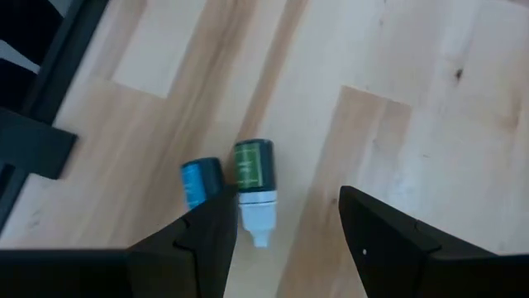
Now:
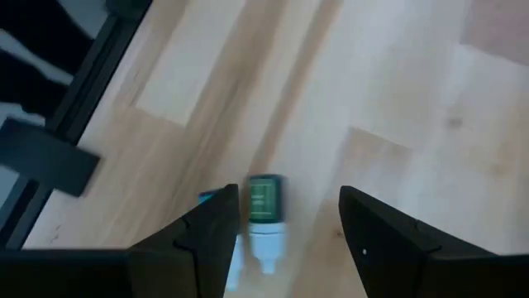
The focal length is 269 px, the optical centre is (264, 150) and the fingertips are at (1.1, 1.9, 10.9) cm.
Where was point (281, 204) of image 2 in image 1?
[272, 169]
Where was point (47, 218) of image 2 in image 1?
[25, 203]
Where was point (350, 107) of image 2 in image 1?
[342, 65]
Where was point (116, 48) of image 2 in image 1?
[88, 22]
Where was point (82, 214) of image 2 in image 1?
[62, 198]
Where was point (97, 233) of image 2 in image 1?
[80, 216]
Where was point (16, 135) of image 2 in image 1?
out of view
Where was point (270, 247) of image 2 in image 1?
[261, 218]
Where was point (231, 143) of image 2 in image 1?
[216, 110]
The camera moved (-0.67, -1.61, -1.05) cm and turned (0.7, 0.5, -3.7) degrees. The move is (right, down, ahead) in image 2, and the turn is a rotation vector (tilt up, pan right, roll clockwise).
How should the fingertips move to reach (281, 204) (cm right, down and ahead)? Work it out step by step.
Match in image 1: (272, 169)
Lens distortion: small
Without the rotation = (272, 169) rotated by (-0.7, -0.5, 3.7) degrees = (268, 173)
Parallax in y = 173 - 204 = -31 px
Pixels from centre = 173 - 150 = 23 px
Depth = (focal length * move down - pixels from centre * move ahead) / parallax = (269 * (-1.61) - 23 * (-1.05)) / (-31) = (-433.09 - (-24.15)) / (-31) = -408.94 / (-31) = 13.2 cm
Right of the camera = (x - centre x) * depth / focal length = (281 - 264) * 13.2 / 269 = 0.8 cm
Down from the camera = (y - centre y) * depth / focal length = (204 - 150) * 13.2 / 269 = 2.6 cm
From the fingertips = (right, down, depth) - fingertips = (0.8, 2.6, 13.2) - (1.1, 1.9, 10.9) = (-0.3, 0.7, 2.3) cm
Between the fingers? no
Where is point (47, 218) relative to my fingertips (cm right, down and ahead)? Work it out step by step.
Match in image 1: (25, 203)
Lens distortion: small
Without the rotation = (25, 203) rotated by (-0.7, -0.5, 3.7) degrees = (17, 191)
Parallax in x = 17 - 47 = -30 px
Pixels from centre = 17 - 264 = -247 px
Depth = (focal length * move right - pixels from centre * move ahead) / parallax = (269 * (-0.67) - (-247) * (-1.05)) / (-30) = (-180.23 - 259.35) / (-30) = -439.58 / (-30) = 14.7 cm
Right of the camera = (x - centre x) * depth / focal length = (47 - 264) * 14.7 / 269 = -11.9 cm
Down from the camera = (y - centre y) * depth / focal length = (218 - 150) * 14.7 / 269 = 3.7 cm
From the fingertips = (right, down, depth) - fingertips = (-11.9, 3.7, 14.7) - (1.1, 1.9, 10.9) = (-13.0, 1.8, 3.8) cm
Between the fingers? no
